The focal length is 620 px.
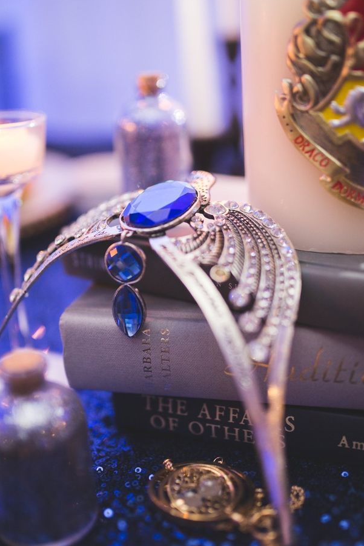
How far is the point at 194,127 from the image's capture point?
1.12 m

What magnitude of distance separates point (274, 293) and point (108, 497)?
151 millimetres

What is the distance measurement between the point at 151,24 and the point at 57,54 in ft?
0.96

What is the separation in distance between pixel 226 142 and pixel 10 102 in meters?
0.88

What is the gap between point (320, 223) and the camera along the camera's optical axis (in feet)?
1.30

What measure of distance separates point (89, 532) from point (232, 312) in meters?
0.15

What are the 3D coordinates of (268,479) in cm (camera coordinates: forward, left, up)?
(28, -4, -9)

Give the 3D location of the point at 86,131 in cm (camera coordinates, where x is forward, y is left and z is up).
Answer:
(160, 24, 36)

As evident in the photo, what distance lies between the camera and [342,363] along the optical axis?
0.36 metres

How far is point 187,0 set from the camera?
127 centimetres

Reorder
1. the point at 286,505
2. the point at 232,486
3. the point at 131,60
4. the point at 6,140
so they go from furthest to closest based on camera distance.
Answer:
the point at 131,60, the point at 6,140, the point at 232,486, the point at 286,505

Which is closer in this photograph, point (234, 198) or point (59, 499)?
point (59, 499)

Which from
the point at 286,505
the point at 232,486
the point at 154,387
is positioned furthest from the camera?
the point at 154,387

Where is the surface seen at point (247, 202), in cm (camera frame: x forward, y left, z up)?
(43, -5, 5)

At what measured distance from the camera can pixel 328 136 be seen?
364 mm

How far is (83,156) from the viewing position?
1322mm

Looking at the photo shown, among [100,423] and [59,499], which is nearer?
[59,499]

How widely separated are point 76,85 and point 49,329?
115 centimetres

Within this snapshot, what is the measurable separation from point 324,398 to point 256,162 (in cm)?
16

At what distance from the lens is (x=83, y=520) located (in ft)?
1.06

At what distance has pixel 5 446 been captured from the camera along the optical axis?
12.0 inches

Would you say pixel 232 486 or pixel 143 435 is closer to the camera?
pixel 232 486

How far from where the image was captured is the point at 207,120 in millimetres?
1144
